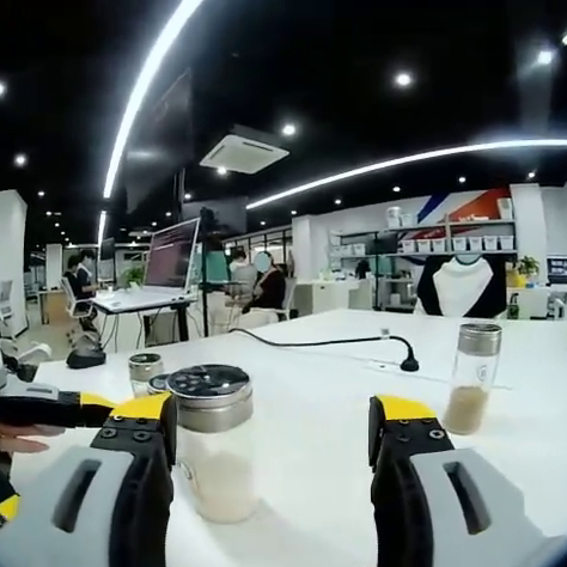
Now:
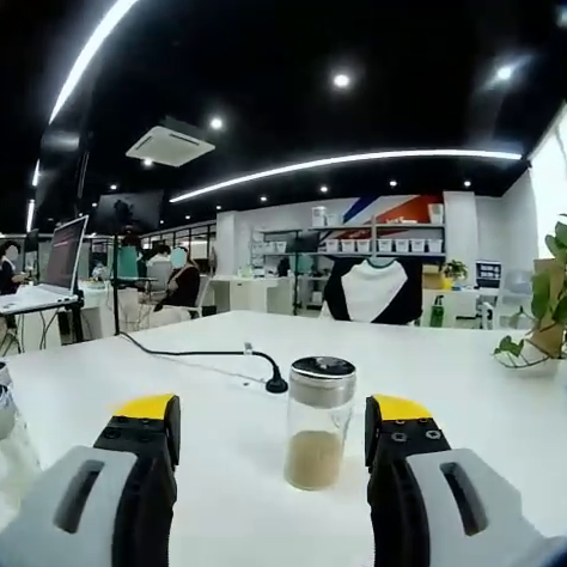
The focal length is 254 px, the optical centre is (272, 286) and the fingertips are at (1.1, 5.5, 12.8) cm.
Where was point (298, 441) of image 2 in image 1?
[457, 394]
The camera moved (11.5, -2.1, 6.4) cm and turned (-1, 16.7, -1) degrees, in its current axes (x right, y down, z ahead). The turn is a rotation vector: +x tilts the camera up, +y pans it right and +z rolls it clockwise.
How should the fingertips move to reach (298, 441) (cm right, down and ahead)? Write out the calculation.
In image 1: (457, 394)
Lens distortion: too large to triangulate
Depth by eye: about 18.3 cm
Right of the camera: about 2.2 cm
Down from the camera: about 13.1 cm
Offset = (right, down, depth) - fingertips = (2.2, 13.1, 18.3) - (1.1, 5.5, 12.8) = (1.1, 7.6, 5.5) cm
If I closed now, would that point be between the fingertips? no
